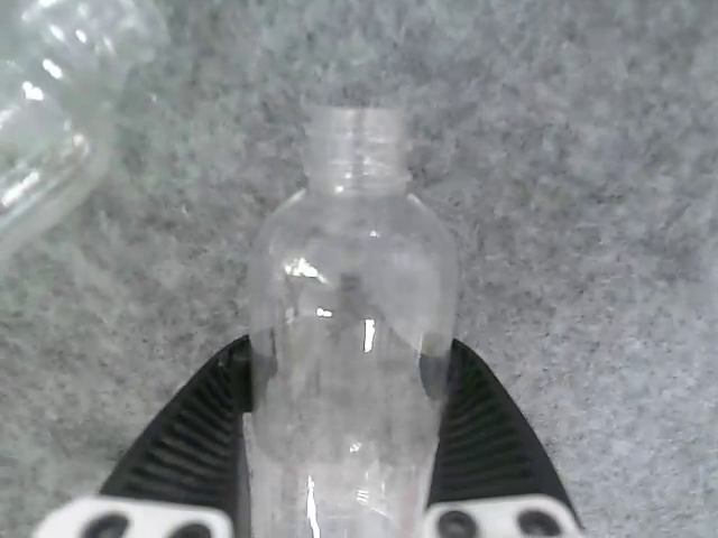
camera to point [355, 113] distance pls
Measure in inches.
4.2 inches
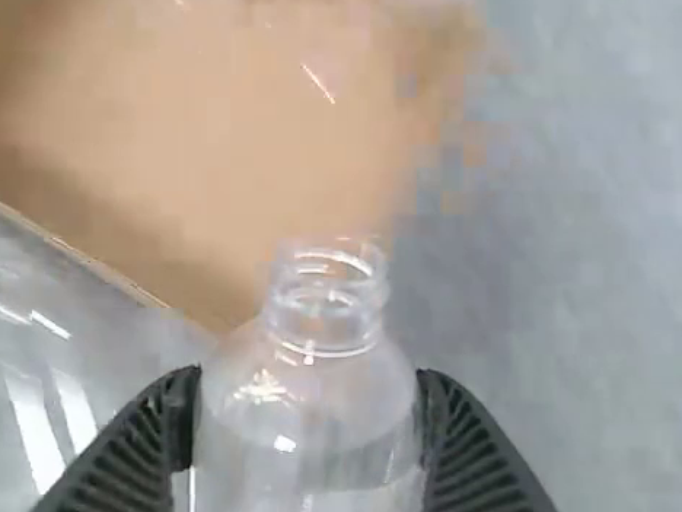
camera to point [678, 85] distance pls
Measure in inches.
13.1 inches
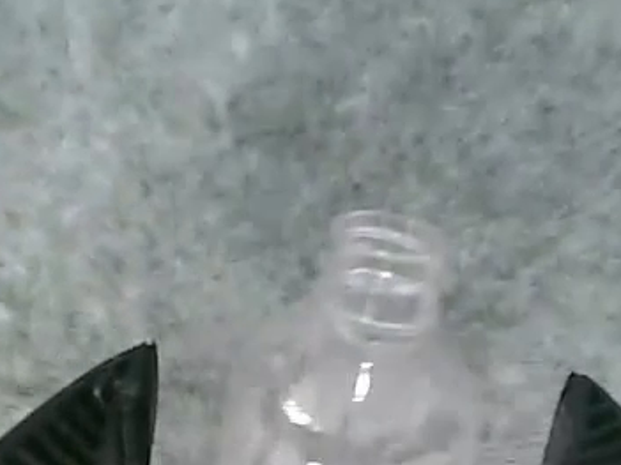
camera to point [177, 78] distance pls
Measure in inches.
5.1 inches
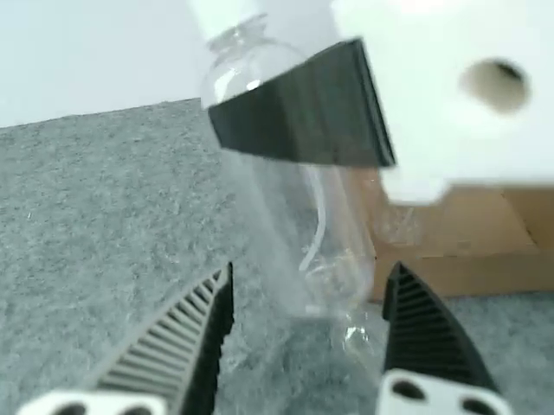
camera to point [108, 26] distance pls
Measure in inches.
15.6 inches
